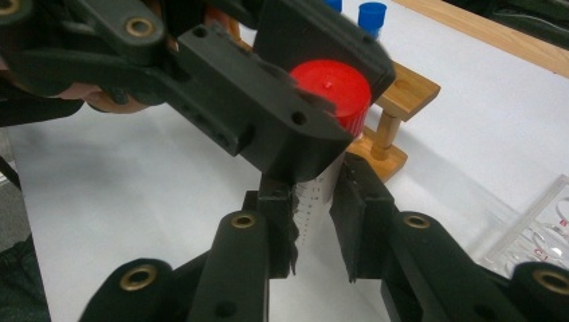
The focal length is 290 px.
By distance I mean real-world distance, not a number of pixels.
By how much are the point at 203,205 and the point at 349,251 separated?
0.573ft

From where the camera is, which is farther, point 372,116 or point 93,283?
point 372,116

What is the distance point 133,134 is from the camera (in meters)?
0.286

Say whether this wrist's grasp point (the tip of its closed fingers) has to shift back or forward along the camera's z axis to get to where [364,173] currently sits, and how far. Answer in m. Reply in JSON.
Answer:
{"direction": "back", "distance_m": 0.028}

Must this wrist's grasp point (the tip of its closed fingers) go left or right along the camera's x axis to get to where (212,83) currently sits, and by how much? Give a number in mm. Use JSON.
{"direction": "left", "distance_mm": 23}

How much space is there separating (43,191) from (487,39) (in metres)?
0.543

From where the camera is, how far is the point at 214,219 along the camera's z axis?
0.746 ft

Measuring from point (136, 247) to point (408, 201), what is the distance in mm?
212

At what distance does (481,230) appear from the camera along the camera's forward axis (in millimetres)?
214

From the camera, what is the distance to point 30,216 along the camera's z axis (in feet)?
0.772

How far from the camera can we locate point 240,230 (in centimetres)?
6.6

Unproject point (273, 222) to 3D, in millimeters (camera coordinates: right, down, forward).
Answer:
(-3, 15, 72)

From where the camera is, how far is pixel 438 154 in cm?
25.8

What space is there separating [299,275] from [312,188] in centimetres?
13.9

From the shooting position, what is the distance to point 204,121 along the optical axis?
0.218 ft

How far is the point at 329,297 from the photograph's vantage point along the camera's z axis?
191 millimetres

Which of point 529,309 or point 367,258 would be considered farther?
point 367,258

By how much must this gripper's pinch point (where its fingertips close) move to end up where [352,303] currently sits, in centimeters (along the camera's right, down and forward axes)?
(3.5, 8.6, 7.5)

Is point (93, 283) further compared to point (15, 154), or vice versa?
point (15, 154)

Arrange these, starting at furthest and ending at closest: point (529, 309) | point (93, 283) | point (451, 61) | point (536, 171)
point (451, 61) > point (536, 171) > point (93, 283) > point (529, 309)

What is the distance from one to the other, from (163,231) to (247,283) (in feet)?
0.640

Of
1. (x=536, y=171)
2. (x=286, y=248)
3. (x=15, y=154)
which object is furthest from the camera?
(x=15, y=154)

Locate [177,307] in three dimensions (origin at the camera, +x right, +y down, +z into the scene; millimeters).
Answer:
(-22, 31, 61)

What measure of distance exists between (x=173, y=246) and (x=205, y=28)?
19.1 centimetres

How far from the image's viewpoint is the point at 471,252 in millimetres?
204

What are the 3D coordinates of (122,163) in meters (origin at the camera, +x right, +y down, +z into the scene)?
(-0.147, 0.002, 0.265)

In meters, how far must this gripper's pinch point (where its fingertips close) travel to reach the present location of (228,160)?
0.161
